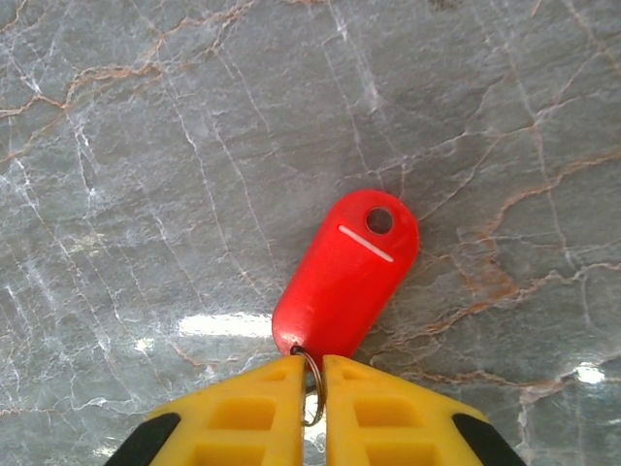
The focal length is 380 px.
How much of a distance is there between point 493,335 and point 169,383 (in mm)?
90

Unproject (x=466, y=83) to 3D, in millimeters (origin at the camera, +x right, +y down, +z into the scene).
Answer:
(31, -30, 77)

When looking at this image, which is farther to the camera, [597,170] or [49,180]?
[49,180]

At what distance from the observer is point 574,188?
7.6 centimetres

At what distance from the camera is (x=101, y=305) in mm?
111

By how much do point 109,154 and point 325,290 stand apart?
0.067 metres

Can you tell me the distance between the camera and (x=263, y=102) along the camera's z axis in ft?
0.286

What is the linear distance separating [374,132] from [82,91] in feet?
0.249

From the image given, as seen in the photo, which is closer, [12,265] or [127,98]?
[127,98]

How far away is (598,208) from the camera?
0.076 metres

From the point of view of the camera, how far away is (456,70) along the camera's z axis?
0.076 metres

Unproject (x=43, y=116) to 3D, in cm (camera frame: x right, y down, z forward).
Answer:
(-7.4, -3.1, 10.2)

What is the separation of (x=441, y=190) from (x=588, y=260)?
0.109ft

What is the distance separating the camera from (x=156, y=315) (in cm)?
10.7

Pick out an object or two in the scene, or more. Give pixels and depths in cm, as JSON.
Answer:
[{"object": "red key", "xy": [349, 276], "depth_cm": 8.3}]

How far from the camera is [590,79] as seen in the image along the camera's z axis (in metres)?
0.071

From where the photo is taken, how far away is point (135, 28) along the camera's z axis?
9.1cm
